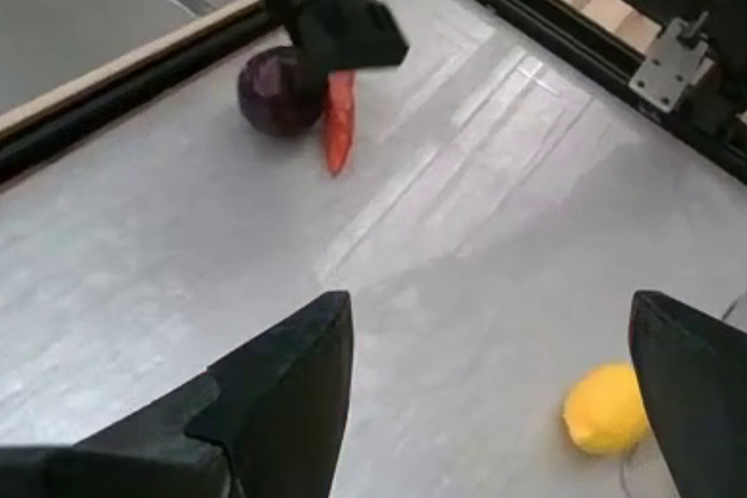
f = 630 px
Relative to the camera, the carrot @ (340, 103) sits at a depth of 48.8 centimeters.
The dark purple ball @ (280, 105) lies at roughly 44.7 centimeters from the camera.
The lateral correction needed for the dark purple ball @ (280, 105) is to the left.
In the left-right direction, the carrot @ (340, 103) is displaced from the claw by 8.5 centimeters to the left.
